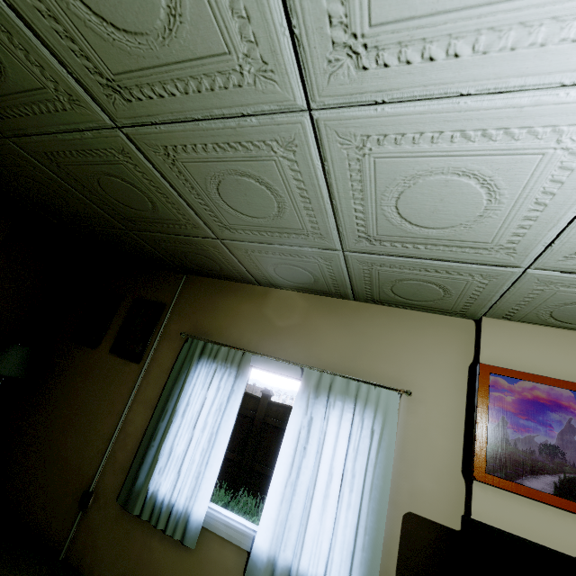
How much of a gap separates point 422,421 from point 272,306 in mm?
1627

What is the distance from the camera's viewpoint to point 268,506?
86.2 inches

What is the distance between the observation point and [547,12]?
66 cm

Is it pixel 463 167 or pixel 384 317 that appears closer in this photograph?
pixel 463 167

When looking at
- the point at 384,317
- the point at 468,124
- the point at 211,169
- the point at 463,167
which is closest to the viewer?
the point at 468,124

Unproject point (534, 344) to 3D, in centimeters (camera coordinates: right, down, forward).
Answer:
(177, 41, 207)

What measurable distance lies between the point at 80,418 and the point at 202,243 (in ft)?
7.81

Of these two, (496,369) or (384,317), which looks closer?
(496,369)

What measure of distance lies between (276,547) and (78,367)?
9.31ft

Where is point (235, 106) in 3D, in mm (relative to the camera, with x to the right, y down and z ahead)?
(-206, -708, 1125)

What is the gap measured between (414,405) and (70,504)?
3.26 meters

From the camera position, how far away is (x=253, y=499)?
6555mm

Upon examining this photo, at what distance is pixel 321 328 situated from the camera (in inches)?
106

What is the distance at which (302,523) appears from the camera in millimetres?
2070

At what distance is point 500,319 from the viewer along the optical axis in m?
2.20

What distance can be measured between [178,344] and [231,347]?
68 cm

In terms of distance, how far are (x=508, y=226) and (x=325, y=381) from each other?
170 centimetres

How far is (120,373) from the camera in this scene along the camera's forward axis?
3.15m

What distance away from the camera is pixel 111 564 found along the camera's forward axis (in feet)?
7.85

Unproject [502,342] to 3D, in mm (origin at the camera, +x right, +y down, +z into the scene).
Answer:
(1591, 404, 2135)

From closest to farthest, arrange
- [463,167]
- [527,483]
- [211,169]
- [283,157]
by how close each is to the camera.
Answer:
1. [463,167]
2. [283,157]
3. [211,169]
4. [527,483]

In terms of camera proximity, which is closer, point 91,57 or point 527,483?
point 91,57

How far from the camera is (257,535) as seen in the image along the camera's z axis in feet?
7.00
